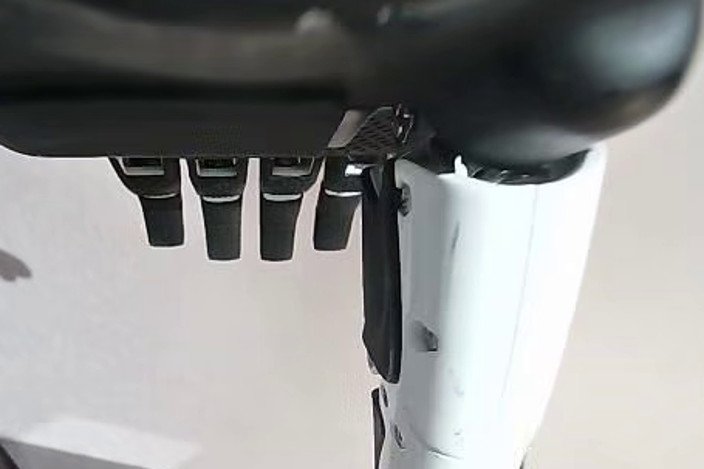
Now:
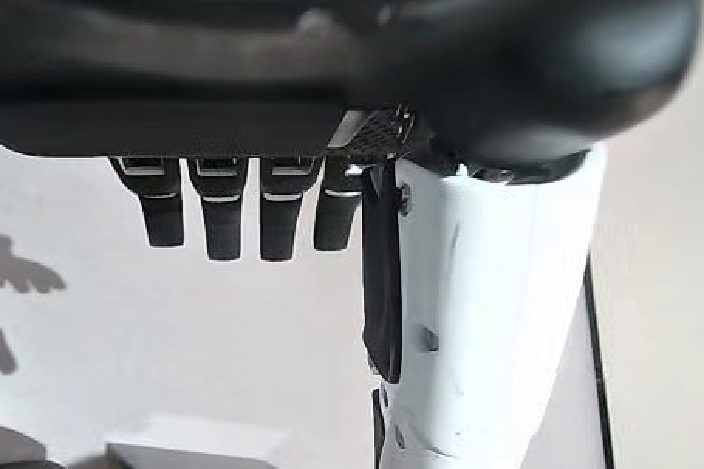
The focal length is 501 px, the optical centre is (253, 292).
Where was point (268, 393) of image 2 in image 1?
[185, 406]
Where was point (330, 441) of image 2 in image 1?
[243, 462]
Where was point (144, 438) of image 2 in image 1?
[42, 437]
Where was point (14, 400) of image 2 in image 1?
out of view
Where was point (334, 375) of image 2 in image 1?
[257, 396]
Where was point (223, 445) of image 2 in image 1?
[129, 453]
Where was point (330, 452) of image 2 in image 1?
out of view
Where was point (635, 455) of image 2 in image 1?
out of view
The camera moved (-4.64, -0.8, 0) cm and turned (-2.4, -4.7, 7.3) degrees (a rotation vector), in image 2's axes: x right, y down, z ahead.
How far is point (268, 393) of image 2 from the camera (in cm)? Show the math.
In image 1: (185, 406)
Lens distortion: small
Corrected for the turn = (185, 406) rotated by (2.4, 4.7, -7.3) degrees = (240, 388)
Parallax in x = 240 − 268 = -28 px
Pixels from centre = 240 − 253 = -13 px
Depth = (focal length × move right − pixels from centre × move ahead) ÷ parallax = (501 × (-4.64) − (-13) × 0) ÷ (-28) = (-2324.64 − 0) ÷ (-28) = -2324.64 ÷ (-28) = 83.0 cm
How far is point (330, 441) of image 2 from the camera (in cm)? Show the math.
In image 1: (243, 462)
Lens distortion: small
Corrected for the turn = (243, 462) rotated by (2.4, 4.7, -7.3) degrees = (304, 437)
Parallax in x = 304 − 330 = -26 px
Pixels from centre = 304 − 253 = 51 px
Depth = (focal length × move right − pixels from centre × move ahead) ÷ parallax = (501 × (-4.64) − 51 × 0) ÷ (-26) = (-2324.64 − 0) ÷ (-26) = -2324.64 ÷ (-26) = 89.4 cm
